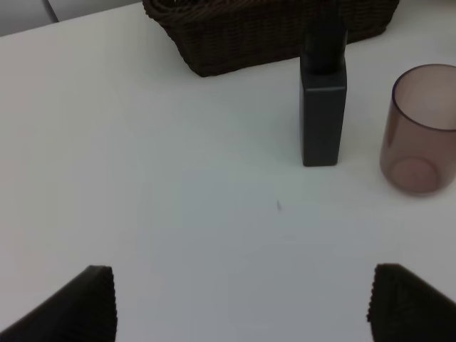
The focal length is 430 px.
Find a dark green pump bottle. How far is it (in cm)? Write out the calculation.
Location: (324, 115)
Edges: (301, 83), (346, 83)
Apparent size = 346 - 301 = 45 px
Actual size ≈ 3.5 cm
Depth = focal length * actual size / apparent size = 430 * 3.5 / 45 = 33.4 cm
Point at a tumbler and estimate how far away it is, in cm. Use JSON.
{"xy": [420, 131], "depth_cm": 31.5}
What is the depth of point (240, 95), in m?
0.492
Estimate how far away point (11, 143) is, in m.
0.486
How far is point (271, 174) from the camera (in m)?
0.426
